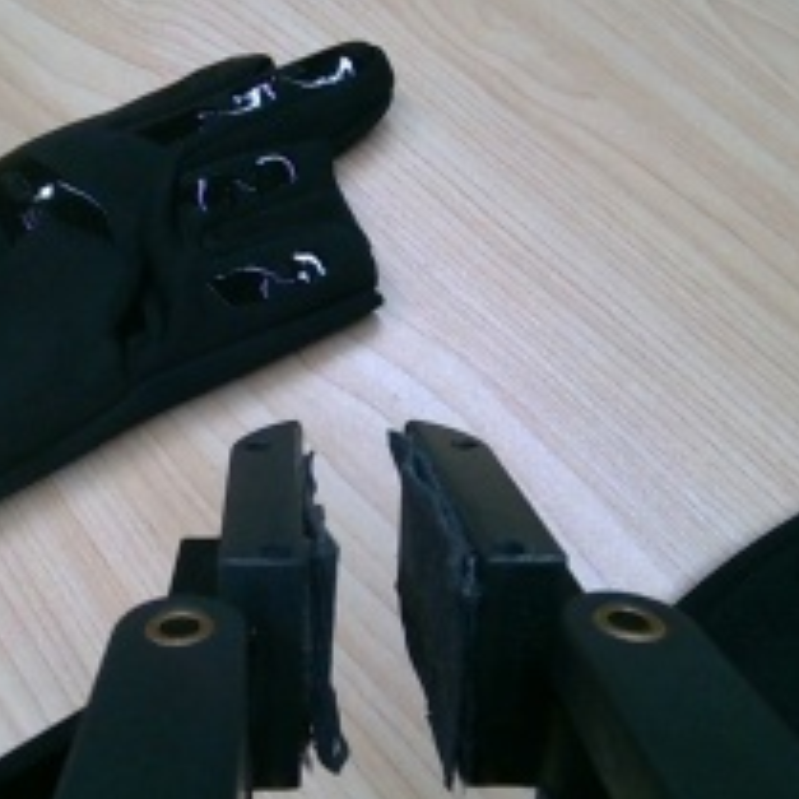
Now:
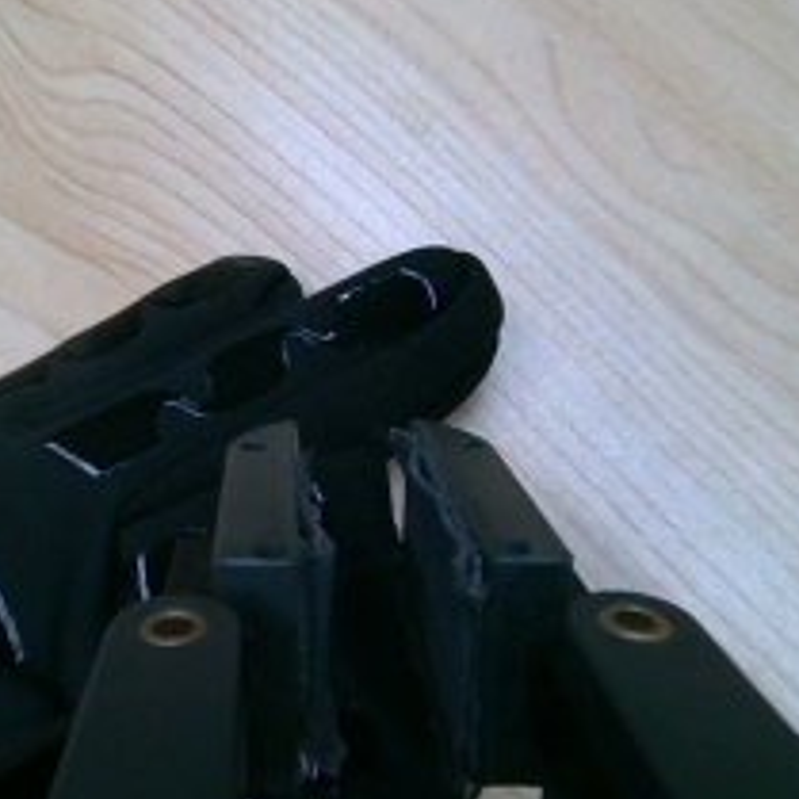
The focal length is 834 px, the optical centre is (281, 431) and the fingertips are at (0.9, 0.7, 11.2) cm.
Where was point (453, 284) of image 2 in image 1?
[364, 62]
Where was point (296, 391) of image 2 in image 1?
[276, 109]
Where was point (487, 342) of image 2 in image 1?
[384, 90]
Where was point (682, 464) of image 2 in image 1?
[500, 173]
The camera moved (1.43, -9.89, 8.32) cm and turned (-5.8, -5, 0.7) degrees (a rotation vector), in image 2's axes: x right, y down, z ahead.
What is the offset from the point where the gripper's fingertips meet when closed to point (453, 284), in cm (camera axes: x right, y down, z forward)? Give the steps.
In image 1: (364, 62)
Lens distortion: small
Without the rotation = (364, 62) rotated by (5.8, 5, -0.7) degrees = (439, -51)
Shift in y = -51 - 284 = -335 px
Pixels from centre = -51 - 431 = -482 px
Depth = (focal length * move down - pixels from centre * move ahead) / shift = (834 * (-9.89) - (-482) * 8.32) / (-335) = (-8248.26 - (-4010.24)) / (-335) = -4238.02 / (-335) = 12.7 cm
Right of the camera = (x - centre x) * depth / focal length = (453 - 281) * 12.7 / 834 = 2.6 cm
Down from the camera = (y - centre y) * depth / focal length = (284 - 431) * 12.7 / 834 = -2.2 cm
Offset = (right, down, depth) - fingertips = (2.6, -2.2, 12.7) - (0.9, 0.7, 11.2) = (1.7, -2.9, 1.5) cm
Between the fingers? no
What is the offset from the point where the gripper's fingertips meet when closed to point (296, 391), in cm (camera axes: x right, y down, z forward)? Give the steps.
In image 1: (276, 109)
Lens distortion: small
Without the rotation = (276, 109) rotated by (5.8, 5, -0.7) degrees = (346, 6)
Shift in y = 6 - 391 = -385 px
Pixels from centre = 6 - 431 = -425 px
Depth = (focal length * move down - pixels from centre * move ahead) / shift = (834 * (-9.89) - (-425) * 8.32) / (-385) = (-8248.26 - (-3536)) / (-385) = -4712.26 / (-385) = 12.2 cm
Right of the camera = (x - centre x) * depth / focal length = (296 - 281) * 12.2 / 834 = 0.2 cm
Down from the camera = (y - centre y) * depth / focal length = (391 - 431) * 12.2 / 834 = -0.6 cm
Offset = (right, down, depth) - fingertips = (0.2, -0.6, 12.2) - (0.9, 0.7, 11.2) = (-0.7, -1.3, 1.0) cm
Between the fingers? maybe
